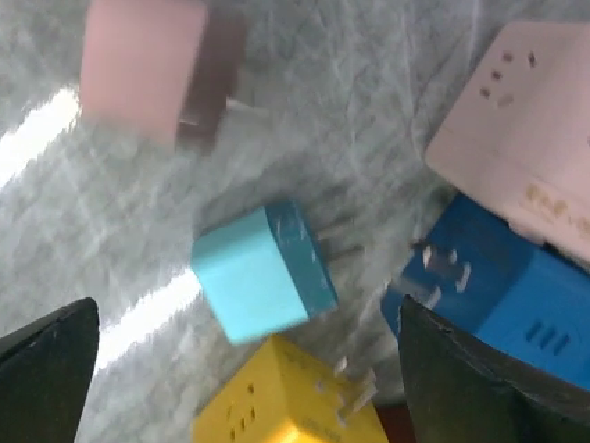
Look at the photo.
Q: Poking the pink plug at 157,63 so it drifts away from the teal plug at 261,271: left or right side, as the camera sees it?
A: right
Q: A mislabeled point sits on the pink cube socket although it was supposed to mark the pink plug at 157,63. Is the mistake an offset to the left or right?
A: right
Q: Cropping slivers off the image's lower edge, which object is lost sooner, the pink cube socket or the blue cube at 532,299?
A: the blue cube
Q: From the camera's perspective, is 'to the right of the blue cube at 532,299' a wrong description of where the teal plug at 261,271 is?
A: yes
